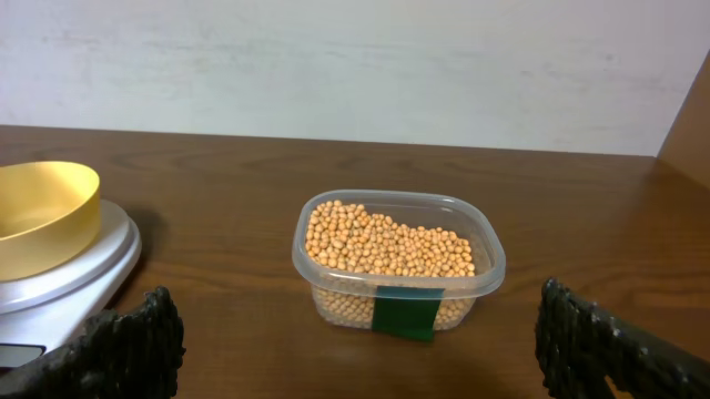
Along the approach vector, what's the offset from the TCP to the scale located at x=50, y=299, in inches? Tell me briefly.

5 in forward.

The yellow scoop located at x=40, y=228 closer than 6 in to the fingertips? (Y/N)

N

To grab the scale located at x=50, y=299, do I steer left or right? Tell me briefly.

The answer is left.

